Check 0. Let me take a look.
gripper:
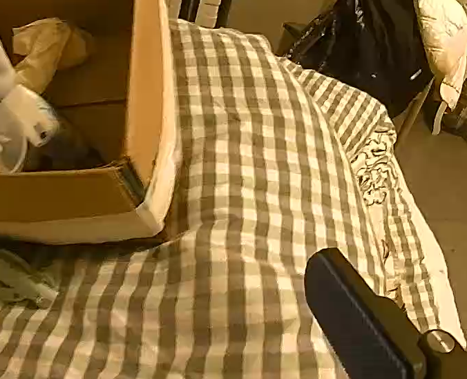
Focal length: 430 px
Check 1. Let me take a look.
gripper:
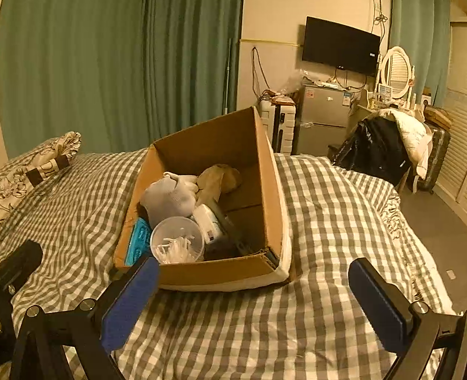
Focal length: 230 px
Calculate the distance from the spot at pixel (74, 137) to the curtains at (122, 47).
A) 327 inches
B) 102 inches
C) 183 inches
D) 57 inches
D
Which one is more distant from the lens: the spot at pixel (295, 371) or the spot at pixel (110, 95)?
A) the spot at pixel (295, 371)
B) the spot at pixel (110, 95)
B
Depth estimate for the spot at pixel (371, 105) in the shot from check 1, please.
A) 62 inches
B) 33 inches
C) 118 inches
A
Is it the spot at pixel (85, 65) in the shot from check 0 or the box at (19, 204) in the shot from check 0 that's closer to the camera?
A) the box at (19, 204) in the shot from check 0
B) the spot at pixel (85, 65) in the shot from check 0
A
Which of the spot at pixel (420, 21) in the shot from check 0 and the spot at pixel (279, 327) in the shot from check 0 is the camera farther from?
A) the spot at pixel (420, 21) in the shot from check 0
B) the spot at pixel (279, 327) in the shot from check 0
A
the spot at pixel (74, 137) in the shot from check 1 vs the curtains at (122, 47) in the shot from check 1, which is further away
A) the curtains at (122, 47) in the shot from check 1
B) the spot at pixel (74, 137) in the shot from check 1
A
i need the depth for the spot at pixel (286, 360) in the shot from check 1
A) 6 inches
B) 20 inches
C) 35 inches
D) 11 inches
A
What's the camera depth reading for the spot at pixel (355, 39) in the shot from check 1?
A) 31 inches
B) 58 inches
B
